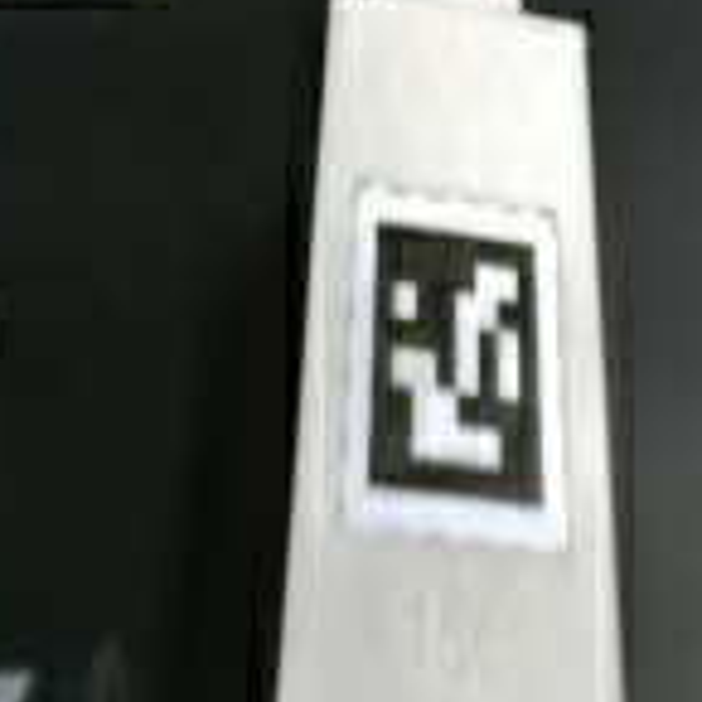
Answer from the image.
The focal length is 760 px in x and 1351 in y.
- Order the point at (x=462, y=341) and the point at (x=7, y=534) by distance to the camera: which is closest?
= point at (x=462, y=341)
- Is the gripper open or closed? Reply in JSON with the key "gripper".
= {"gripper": "can't tell"}
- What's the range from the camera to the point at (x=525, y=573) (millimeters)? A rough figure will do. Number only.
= 81
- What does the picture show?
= A blurry close-up of a pale, tapered part bearing a black and white square-patterned marker, against a dark background.
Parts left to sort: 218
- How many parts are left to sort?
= 218 parts
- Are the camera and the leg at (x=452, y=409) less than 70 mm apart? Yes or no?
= No.
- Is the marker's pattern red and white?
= No, it's black and white.
